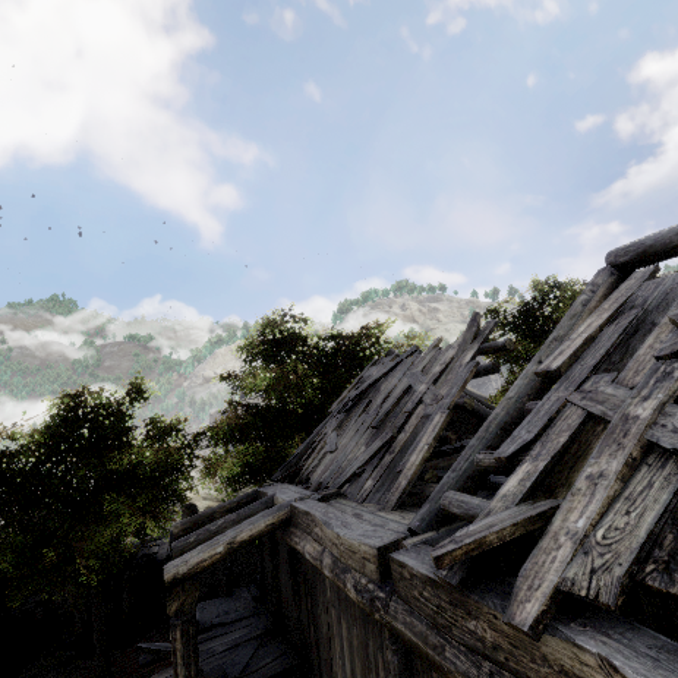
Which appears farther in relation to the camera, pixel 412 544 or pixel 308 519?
pixel 308 519

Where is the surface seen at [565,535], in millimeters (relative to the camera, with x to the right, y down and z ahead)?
(1577, 1355, 3217)

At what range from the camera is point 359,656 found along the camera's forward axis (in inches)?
251

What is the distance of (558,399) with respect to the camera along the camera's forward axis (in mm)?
4800

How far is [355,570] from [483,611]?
3.05 m

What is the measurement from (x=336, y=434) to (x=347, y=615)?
248 inches

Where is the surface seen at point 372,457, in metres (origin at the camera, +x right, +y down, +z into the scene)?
(0.71, 2.38, 9.57)

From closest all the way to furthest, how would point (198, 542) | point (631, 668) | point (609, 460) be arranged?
1. point (631, 668)
2. point (609, 460)
3. point (198, 542)

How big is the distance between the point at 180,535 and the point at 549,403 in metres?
11.2

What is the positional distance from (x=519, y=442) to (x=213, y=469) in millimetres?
14977

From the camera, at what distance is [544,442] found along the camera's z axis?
4.36 m

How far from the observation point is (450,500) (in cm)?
480

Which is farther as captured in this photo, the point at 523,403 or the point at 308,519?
the point at 308,519

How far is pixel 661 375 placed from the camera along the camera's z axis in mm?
3791

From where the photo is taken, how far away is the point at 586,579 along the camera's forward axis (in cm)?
283

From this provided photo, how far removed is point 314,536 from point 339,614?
1.27 m

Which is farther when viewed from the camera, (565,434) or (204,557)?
(204,557)

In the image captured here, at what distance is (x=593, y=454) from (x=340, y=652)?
5.47 metres

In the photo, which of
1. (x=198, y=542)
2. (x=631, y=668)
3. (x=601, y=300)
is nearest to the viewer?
(x=631, y=668)

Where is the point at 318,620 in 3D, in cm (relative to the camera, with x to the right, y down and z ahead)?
(-31, 470, 823)

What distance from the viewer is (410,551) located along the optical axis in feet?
16.4

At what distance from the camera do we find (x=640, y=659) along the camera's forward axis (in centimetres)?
236

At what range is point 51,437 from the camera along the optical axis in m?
19.0
